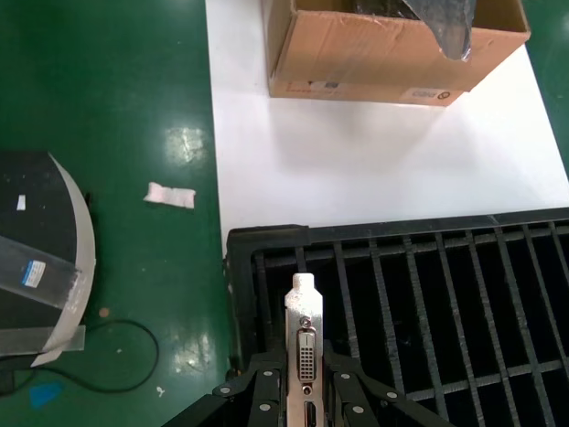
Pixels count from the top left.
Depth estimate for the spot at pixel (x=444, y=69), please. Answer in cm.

48.4 centimetres

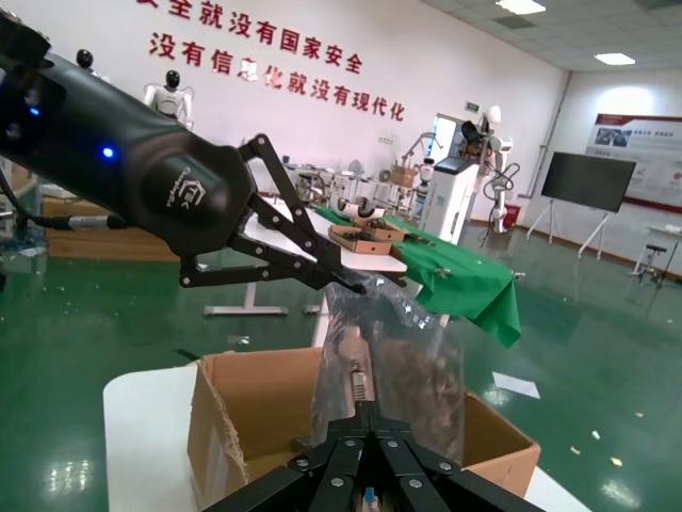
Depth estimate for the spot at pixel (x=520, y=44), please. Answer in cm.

683.4 centimetres

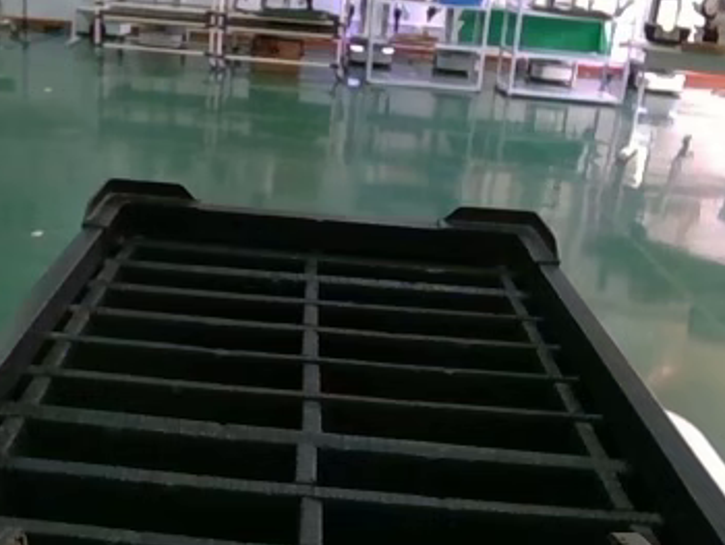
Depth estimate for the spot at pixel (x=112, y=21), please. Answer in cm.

612.0 centimetres

